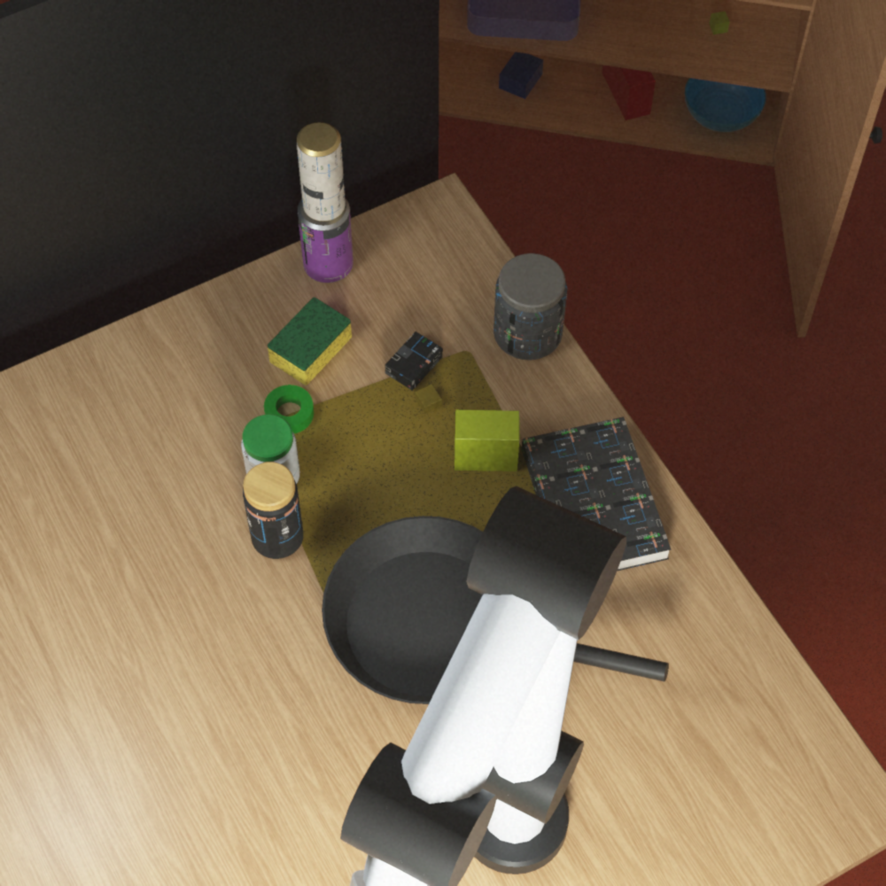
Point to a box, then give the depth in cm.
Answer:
(486,440), 214.5 cm

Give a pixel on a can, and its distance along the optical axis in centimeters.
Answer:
[326, 245], 227.9 centimeters

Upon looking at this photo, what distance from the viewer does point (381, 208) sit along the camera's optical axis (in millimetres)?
2417

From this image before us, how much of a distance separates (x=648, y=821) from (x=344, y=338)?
72.6 cm

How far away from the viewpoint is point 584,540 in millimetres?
1403

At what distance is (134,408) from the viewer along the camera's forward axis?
7.396 ft

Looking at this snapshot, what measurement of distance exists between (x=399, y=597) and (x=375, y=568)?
0.048 meters

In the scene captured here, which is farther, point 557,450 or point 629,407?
point 629,407

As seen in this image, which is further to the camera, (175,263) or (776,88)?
(776,88)

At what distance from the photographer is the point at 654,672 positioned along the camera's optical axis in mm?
1997

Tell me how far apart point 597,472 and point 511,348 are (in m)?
0.209

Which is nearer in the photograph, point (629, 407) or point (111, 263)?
point (111, 263)

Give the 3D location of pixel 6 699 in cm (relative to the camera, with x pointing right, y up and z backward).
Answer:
(-50.2, -29.5, -205.4)

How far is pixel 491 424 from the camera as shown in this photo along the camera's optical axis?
7.065ft

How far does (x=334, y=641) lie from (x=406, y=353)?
41.1 centimetres

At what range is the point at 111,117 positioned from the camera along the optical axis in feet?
6.943

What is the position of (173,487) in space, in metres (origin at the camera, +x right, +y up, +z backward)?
(-0.332, -0.055, -2.196)

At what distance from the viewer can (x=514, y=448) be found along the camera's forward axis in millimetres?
2161

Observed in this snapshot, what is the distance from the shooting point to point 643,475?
2.177 metres
